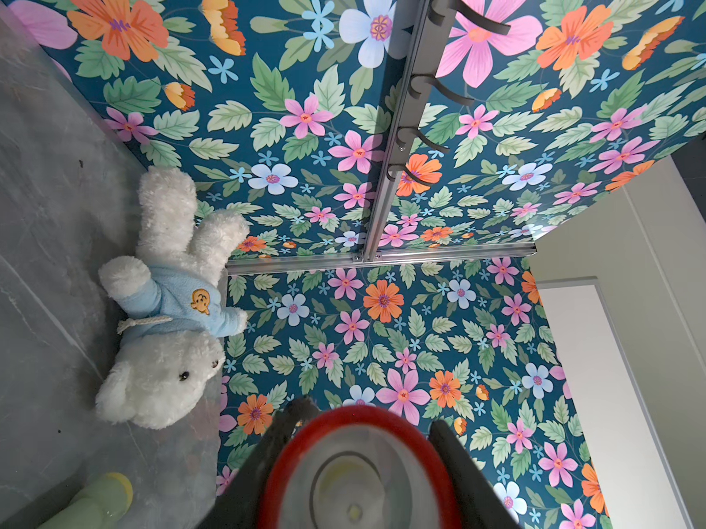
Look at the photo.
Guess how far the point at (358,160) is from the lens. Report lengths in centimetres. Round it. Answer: about 51 cm
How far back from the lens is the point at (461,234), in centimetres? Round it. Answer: about 82 cm
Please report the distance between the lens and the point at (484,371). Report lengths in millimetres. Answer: about 824 mm
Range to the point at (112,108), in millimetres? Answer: about 382 mm
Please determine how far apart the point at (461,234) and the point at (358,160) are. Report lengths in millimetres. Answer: about 433 mm
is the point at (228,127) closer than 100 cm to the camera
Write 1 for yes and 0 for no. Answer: 1
